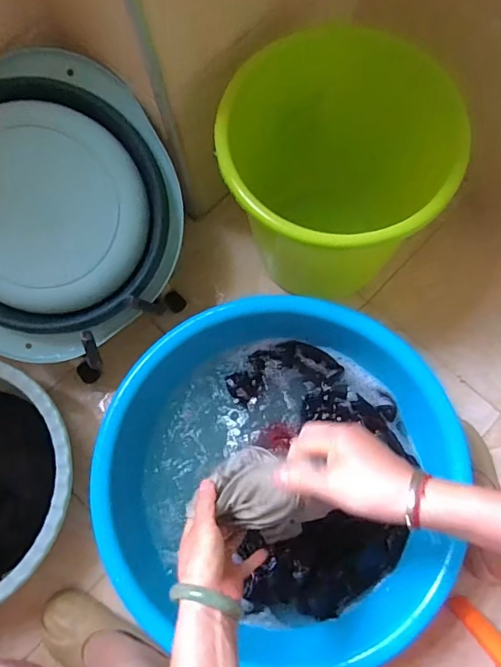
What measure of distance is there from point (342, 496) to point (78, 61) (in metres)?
0.691

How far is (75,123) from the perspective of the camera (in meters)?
0.662

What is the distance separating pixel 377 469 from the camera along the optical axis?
0.364 m

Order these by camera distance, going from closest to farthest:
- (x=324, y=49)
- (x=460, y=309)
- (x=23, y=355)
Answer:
(x=324, y=49) < (x=23, y=355) < (x=460, y=309)

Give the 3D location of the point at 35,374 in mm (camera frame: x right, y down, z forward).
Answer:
(-375, 73, 822)

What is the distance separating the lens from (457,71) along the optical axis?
73.6cm

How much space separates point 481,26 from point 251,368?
0.598 metres

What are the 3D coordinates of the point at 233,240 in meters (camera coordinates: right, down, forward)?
(-0.031, -0.174, 0.890)

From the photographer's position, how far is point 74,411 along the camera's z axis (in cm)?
82.9

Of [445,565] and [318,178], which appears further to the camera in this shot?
[318,178]

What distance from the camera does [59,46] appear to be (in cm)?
70.4

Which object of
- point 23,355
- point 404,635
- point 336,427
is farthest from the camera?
point 23,355

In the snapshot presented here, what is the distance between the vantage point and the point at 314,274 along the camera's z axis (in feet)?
2.800

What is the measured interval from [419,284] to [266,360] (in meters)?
0.321

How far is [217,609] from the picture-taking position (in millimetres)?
381

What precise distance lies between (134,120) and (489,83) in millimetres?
535

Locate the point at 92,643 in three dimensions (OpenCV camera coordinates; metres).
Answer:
(-0.233, 0.456, 0.668)

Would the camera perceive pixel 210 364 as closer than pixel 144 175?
No

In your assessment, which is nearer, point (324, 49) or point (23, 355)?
point (324, 49)

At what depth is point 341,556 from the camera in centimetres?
62.1

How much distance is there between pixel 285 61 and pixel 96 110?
273 mm

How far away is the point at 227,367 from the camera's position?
29.76 inches

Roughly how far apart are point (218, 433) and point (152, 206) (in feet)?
1.158
